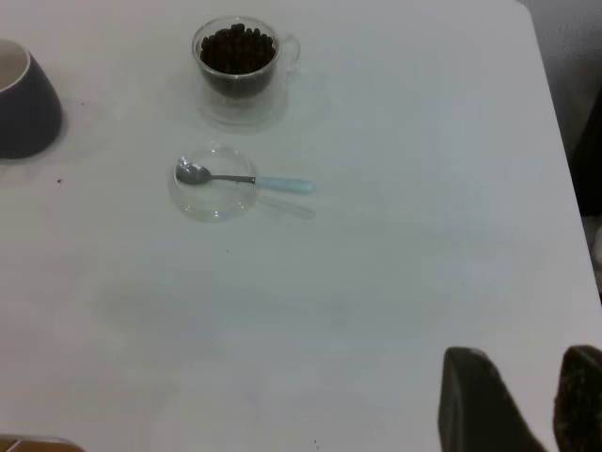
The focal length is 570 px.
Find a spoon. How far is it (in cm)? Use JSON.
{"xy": [191, 173], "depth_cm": 55.8}
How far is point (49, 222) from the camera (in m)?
0.53
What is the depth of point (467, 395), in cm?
10.1
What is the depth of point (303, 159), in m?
0.58
